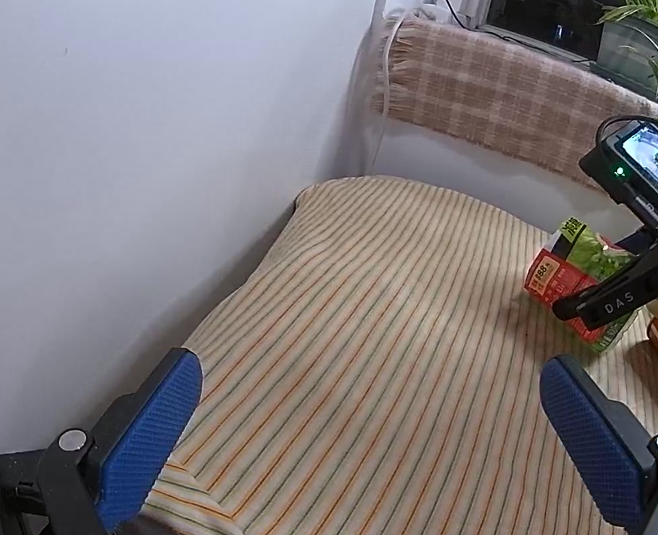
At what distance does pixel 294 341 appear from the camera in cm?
26.5

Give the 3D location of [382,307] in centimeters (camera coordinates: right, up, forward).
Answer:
(4.0, -3.0, 30.6)

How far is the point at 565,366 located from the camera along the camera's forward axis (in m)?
0.09

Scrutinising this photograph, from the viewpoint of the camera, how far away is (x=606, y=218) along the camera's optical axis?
0.45m

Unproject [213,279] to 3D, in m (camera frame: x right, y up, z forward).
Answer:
(-0.108, -0.012, 0.376)

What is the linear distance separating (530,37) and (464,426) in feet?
3.93

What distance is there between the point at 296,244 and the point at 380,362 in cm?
14.4

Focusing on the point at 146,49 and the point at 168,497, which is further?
the point at 146,49

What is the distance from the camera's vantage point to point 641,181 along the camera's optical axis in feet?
0.58

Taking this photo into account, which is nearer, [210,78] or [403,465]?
[403,465]

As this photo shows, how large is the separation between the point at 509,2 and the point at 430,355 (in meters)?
1.17

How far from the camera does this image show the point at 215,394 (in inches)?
8.81

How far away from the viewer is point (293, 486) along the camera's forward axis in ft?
0.61

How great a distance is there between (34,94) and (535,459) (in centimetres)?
34.4

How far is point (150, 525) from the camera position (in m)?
0.15

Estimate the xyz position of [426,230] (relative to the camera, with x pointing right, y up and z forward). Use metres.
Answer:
(0.097, 0.037, 0.405)

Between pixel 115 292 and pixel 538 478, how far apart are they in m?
0.30

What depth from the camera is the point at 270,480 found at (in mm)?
188

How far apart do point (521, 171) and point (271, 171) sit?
314 mm

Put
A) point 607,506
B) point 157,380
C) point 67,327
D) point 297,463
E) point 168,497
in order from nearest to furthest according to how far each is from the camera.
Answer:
point 607,506
point 157,380
point 168,497
point 297,463
point 67,327

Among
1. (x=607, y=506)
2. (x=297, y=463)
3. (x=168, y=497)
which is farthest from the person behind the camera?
(x=297, y=463)

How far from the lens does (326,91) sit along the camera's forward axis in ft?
1.42

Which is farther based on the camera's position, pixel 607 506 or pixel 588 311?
pixel 588 311
